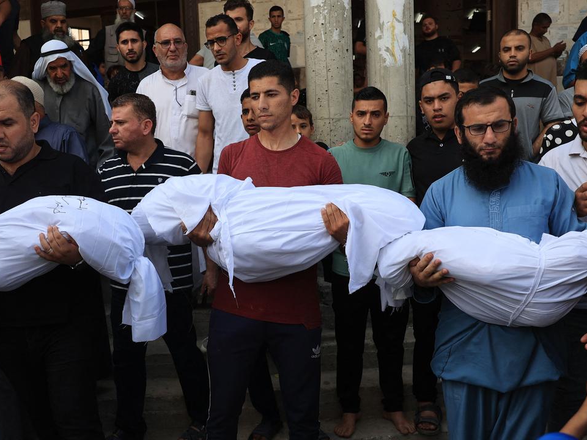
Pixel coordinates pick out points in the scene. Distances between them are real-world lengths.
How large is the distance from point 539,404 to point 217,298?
145cm

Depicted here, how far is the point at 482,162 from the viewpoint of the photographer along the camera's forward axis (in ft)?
9.28

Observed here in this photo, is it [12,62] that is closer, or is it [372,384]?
[372,384]

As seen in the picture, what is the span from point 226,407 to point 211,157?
2.40 meters

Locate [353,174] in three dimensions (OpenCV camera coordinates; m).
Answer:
(0.37, -0.28, 4.09)

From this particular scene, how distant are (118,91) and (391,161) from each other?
273 centimetres

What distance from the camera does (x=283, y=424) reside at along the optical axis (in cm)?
414

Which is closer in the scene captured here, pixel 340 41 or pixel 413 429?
pixel 413 429

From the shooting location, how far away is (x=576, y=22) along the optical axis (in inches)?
322

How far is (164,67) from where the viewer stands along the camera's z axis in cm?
504

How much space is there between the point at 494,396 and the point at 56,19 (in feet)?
18.5

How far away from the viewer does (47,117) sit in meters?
4.55

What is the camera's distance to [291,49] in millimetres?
8497

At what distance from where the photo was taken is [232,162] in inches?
128

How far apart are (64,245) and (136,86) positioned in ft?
10.3

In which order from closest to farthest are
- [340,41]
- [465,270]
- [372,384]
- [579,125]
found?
[465,270]
[579,125]
[372,384]
[340,41]

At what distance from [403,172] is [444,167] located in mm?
240

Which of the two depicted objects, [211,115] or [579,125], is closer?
[579,125]

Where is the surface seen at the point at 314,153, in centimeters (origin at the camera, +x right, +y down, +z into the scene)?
(10, -32, 317)

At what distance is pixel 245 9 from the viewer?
5622 millimetres

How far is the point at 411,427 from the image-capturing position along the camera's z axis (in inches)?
160

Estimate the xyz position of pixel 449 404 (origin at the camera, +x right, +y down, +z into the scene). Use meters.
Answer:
(0.65, 0.78, 2.79)

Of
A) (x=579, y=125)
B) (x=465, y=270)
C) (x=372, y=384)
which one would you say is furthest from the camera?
(x=372, y=384)
